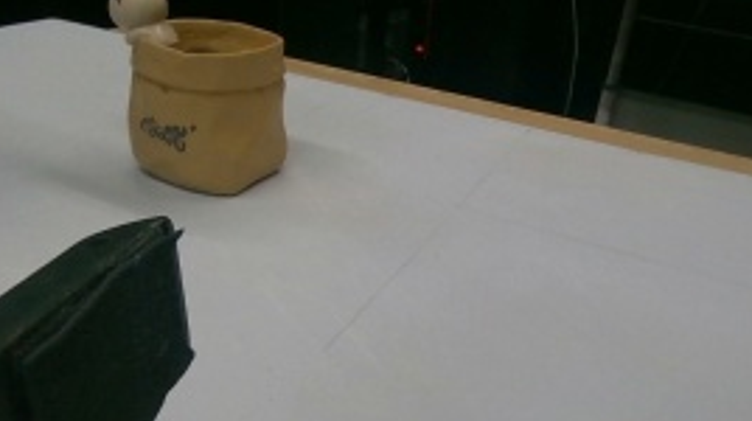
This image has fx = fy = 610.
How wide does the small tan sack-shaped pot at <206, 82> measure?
7.8 centimetres
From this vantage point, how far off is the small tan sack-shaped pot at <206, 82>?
29.4 centimetres
